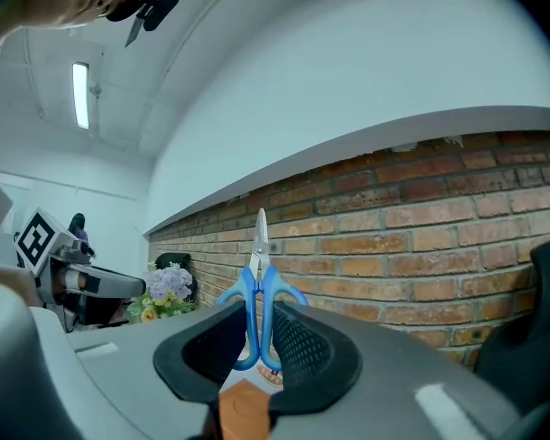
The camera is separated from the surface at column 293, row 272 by 462 millimeters.
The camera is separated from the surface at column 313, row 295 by 407 millimeters.
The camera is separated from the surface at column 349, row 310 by 339 millimeters.
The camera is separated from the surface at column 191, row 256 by 943 millimeters.
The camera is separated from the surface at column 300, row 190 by 502 millimeters.
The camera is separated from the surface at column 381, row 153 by 360 millimeters.
